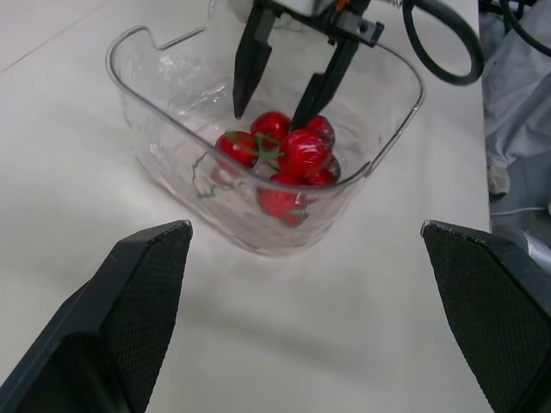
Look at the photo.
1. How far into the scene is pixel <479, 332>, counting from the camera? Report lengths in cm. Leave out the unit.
7.4
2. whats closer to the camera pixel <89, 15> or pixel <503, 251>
pixel <503, 251>
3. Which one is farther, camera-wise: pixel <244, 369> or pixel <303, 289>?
pixel <303, 289>
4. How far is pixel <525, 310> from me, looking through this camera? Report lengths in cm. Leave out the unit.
6.0
